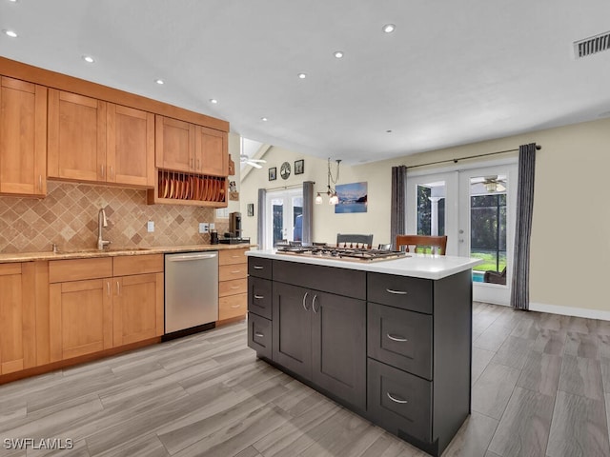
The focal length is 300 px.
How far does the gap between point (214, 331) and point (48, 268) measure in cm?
163

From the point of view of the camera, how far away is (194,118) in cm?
343

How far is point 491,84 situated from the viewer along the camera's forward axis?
283 cm

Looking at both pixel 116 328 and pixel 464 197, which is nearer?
pixel 116 328

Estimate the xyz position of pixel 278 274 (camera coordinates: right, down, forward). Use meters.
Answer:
(-0.20, 0.35, 2.25)

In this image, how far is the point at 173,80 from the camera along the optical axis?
2.86 meters

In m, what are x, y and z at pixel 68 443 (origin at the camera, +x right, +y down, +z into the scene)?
(-1.26, 1.14, 1.57)

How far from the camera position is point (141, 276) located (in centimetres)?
277

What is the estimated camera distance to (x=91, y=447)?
1.55 metres

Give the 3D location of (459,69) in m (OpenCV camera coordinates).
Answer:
(1.36, -1.39, 2.59)

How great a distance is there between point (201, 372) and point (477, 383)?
212 centimetres

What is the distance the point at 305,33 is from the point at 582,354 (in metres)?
3.64

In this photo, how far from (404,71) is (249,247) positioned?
246 cm

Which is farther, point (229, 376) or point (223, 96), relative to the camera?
point (223, 96)

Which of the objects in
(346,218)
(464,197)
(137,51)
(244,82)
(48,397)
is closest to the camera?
(48,397)

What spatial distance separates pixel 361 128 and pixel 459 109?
4.03 feet

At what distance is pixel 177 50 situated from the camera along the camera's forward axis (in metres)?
2.37

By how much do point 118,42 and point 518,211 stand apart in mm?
5033

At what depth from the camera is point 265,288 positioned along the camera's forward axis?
2385 millimetres

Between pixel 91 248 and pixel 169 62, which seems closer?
pixel 169 62

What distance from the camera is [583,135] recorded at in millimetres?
3852

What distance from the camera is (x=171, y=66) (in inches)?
102

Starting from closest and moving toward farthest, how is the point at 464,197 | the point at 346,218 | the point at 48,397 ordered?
the point at 48,397 → the point at 464,197 → the point at 346,218
